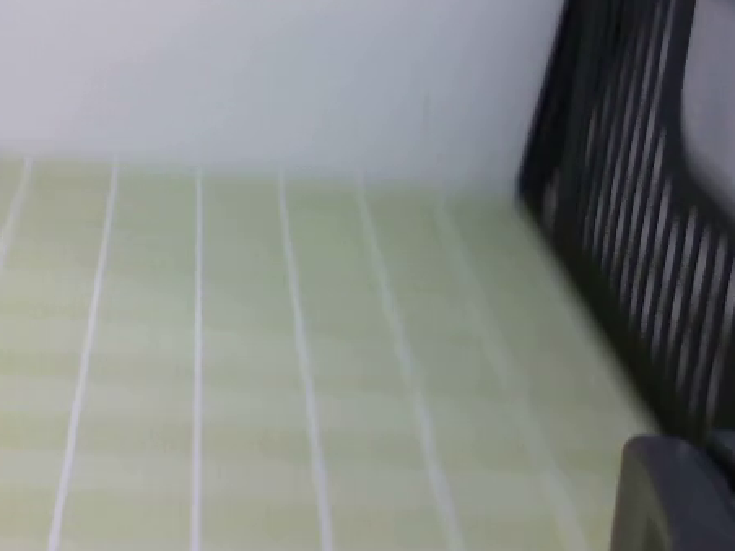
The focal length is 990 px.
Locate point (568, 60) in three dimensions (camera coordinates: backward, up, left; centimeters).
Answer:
(-56.5, 12.2, -11.3)

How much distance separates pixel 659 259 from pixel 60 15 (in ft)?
1.131

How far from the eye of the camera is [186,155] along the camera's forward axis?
23.60 inches

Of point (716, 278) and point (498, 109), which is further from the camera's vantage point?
point (498, 109)

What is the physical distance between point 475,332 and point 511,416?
0.206 feet

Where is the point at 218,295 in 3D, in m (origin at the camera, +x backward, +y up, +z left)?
(-0.506, -0.010, 0.077)

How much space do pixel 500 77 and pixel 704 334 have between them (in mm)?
237

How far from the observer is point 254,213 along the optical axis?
0.576m

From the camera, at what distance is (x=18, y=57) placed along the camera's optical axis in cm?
55.4

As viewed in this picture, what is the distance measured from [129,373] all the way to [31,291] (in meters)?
0.078

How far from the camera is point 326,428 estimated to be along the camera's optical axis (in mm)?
439

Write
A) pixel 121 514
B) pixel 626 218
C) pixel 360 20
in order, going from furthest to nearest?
pixel 360 20 → pixel 626 218 → pixel 121 514

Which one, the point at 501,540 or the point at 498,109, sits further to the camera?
the point at 498,109

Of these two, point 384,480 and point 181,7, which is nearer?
point 384,480

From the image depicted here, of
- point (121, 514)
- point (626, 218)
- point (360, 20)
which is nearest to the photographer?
point (121, 514)

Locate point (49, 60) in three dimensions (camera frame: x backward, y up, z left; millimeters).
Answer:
(-558, 123, 182)

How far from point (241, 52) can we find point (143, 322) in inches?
7.19

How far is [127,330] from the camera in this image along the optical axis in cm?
47.1

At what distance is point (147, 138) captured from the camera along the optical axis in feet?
1.936

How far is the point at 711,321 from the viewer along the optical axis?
42.1cm

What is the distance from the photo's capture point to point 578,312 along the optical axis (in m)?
0.545

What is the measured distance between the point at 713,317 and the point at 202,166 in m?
0.318

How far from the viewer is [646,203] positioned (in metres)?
0.478
